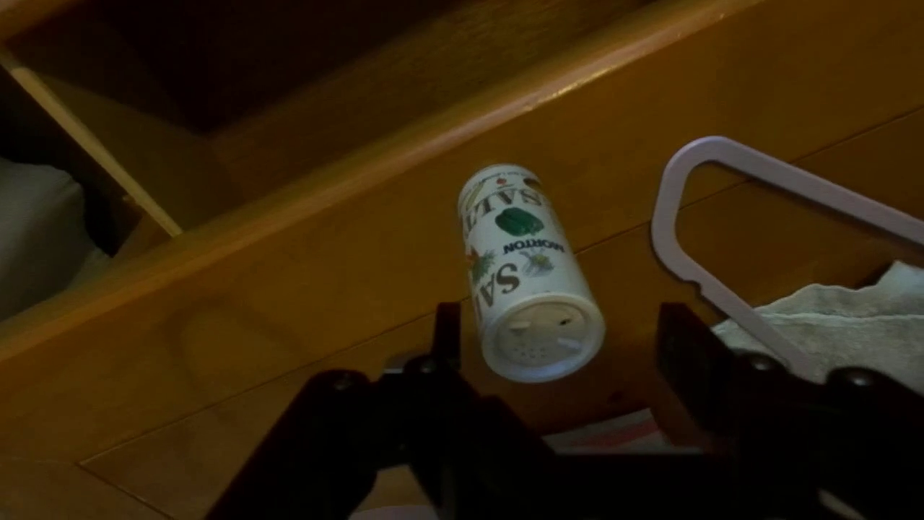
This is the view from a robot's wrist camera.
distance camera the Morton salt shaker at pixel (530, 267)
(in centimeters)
17
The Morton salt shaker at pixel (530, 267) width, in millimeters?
37
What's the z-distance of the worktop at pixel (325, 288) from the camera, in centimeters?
26
